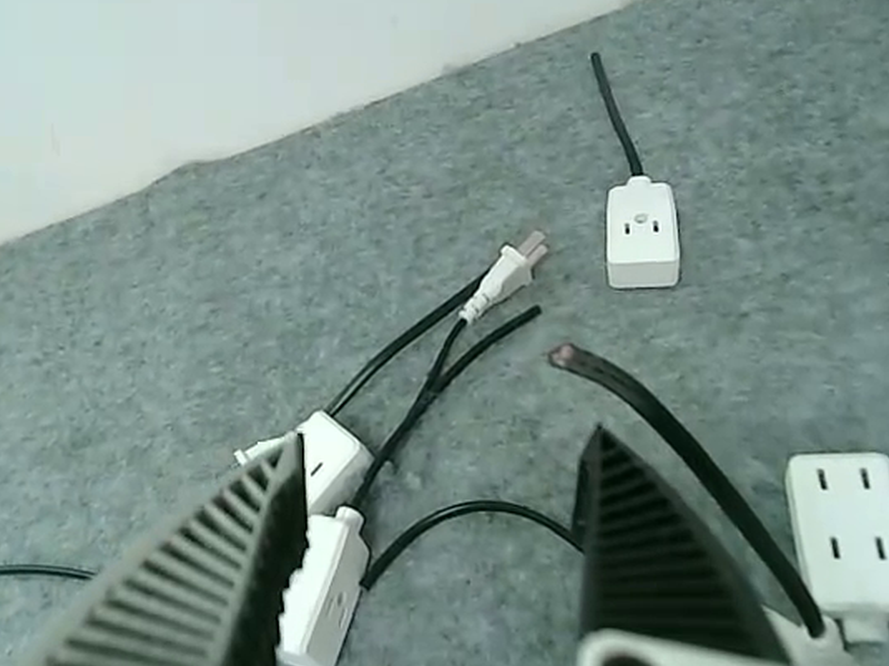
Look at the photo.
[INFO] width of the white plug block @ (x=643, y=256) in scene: 3 cm.
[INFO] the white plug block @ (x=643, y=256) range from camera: 32 cm.
